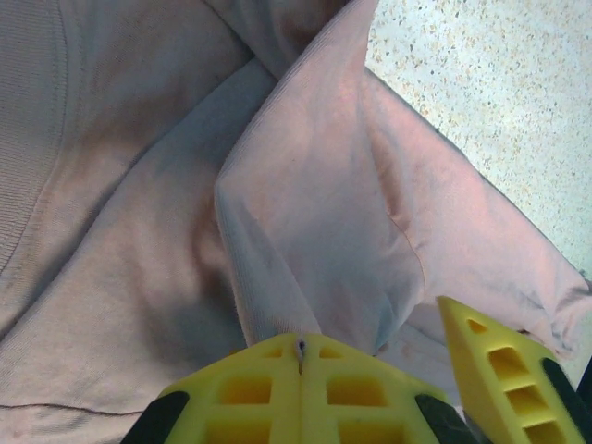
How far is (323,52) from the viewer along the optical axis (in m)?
0.151

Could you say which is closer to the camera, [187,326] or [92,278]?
[92,278]

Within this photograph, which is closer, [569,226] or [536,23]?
[536,23]

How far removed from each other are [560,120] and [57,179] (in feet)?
1.354

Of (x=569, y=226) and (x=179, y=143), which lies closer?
(x=179, y=143)

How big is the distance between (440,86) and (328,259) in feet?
0.466

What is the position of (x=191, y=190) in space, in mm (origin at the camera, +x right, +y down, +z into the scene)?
(-47, -14, 164)

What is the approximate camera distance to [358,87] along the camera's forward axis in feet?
0.606

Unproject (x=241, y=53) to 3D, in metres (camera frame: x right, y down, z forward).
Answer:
(-0.024, -0.076, 0.161)

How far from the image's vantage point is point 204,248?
173 millimetres

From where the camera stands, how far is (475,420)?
0.433ft

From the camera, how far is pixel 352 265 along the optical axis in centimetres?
20.9

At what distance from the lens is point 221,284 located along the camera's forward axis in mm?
182

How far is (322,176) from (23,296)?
13.8 cm

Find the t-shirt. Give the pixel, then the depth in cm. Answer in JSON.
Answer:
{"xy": [305, 232], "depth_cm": 18.7}

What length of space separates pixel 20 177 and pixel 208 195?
7.1 centimetres

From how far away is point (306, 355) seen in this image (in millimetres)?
77

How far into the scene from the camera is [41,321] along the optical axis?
5.60 inches
